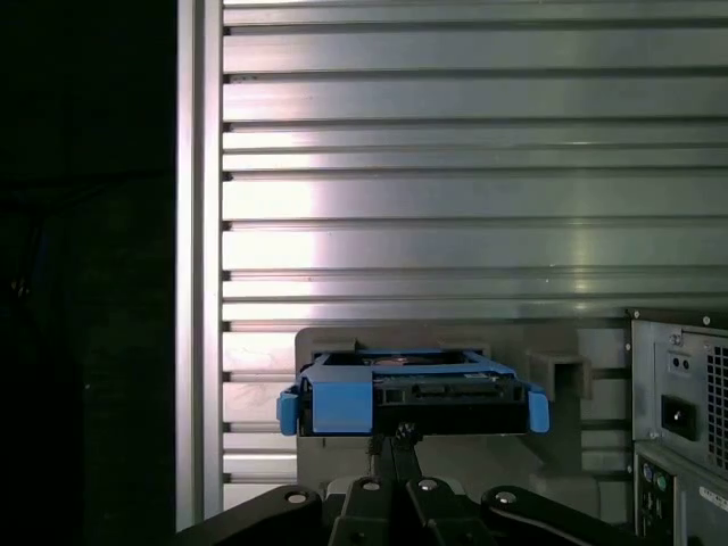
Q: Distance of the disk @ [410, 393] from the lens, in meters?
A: 0.198 m.
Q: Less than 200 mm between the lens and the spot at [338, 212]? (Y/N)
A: N.
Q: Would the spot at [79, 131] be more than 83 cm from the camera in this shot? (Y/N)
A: Y.
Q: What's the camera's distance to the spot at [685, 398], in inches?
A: 11.8 in.
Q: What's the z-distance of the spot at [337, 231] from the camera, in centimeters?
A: 35.4 cm.
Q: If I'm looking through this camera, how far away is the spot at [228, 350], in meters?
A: 0.352 m.
